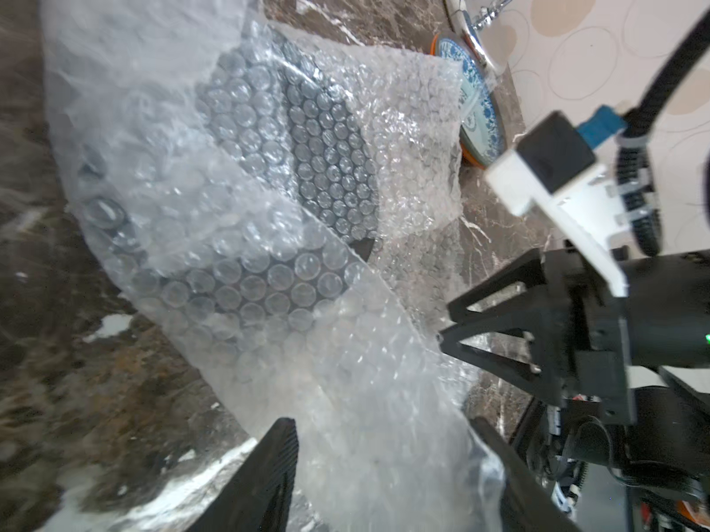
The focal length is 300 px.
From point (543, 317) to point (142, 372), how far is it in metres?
0.185

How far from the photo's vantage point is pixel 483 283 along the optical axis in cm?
21.9

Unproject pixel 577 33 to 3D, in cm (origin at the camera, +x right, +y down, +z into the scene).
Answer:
(39.1, -38.1, 48.9)

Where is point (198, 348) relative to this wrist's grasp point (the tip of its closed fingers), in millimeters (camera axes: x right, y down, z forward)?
(-74, -17, 39)

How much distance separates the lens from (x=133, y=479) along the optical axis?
0.386 ft

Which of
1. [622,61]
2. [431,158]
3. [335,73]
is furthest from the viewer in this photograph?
[622,61]

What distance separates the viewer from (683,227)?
0.446 m

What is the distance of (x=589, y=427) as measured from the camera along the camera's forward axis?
30.9cm

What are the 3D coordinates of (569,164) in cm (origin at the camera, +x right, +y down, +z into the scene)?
(10.6, -4.7, 13.8)

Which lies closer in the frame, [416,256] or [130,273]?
[130,273]

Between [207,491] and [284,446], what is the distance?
0.074m

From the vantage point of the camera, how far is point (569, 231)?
145 millimetres

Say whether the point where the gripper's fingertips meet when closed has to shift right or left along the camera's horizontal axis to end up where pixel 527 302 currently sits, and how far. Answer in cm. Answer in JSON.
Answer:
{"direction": "right", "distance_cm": 8.9}

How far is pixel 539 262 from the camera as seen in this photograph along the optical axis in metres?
0.194

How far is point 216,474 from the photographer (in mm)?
133

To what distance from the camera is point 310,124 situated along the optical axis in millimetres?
164

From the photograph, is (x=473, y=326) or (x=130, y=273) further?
(x=473, y=326)

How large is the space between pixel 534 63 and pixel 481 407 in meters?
0.604

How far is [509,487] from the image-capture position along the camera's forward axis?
64 mm

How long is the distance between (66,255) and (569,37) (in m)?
0.724

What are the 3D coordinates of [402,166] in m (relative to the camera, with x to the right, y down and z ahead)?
(0.034, -0.065, 0.204)

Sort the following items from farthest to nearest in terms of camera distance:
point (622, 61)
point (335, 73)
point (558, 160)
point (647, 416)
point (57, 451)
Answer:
1. point (622, 61)
2. point (647, 416)
3. point (335, 73)
4. point (558, 160)
5. point (57, 451)

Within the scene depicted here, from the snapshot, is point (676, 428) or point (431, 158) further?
point (676, 428)

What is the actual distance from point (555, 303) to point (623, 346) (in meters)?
0.032

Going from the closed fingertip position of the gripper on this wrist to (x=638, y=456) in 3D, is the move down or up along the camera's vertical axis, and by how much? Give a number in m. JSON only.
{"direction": "down", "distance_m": 0.124}

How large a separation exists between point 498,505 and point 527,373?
126mm

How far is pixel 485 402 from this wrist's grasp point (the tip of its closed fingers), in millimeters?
226
